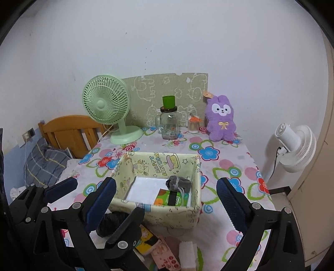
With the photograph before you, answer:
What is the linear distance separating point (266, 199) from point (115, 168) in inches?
16.38

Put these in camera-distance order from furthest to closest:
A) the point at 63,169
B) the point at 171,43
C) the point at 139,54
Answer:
the point at 63,169 → the point at 139,54 → the point at 171,43

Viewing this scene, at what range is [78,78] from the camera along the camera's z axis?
1.980ft

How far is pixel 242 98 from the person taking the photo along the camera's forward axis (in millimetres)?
549

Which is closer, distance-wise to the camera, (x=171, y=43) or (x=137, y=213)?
(x=137, y=213)

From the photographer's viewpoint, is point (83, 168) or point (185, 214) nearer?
point (185, 214)

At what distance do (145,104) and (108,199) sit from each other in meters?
0.62

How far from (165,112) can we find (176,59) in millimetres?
278

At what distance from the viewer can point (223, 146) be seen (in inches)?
19.61

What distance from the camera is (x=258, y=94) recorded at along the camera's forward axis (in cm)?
51.9

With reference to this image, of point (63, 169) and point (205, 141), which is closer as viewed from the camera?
point (205, 141)

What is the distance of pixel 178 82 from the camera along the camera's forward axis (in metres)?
0.57

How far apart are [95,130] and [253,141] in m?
1.02

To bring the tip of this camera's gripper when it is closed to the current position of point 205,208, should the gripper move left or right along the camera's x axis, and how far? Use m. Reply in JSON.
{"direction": "right", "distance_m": 0.096}

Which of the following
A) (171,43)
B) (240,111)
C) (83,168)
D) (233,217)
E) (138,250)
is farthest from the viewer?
(240,111)

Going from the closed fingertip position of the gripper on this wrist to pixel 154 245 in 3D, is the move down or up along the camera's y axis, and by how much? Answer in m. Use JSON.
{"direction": "down", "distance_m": 0.158}

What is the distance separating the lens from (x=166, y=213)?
193 millimetres

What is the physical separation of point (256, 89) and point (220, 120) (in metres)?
0.31

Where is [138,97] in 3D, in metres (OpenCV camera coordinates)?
(-0.147, -0.239, 0.641)

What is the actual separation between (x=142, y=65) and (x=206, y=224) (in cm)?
68.1

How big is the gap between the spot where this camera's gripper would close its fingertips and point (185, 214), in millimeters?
105

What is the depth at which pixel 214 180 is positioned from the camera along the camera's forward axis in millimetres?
353

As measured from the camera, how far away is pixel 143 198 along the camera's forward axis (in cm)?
31.2

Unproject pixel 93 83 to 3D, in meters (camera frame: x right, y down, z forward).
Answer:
(-0.278, -0.227, 0.395)

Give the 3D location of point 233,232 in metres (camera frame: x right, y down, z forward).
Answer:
(0.151, 0.200, 0.206)

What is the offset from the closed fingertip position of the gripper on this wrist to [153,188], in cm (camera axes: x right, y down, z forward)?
(-3.5, 8.8, 20.9)

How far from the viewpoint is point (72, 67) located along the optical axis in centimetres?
56.1
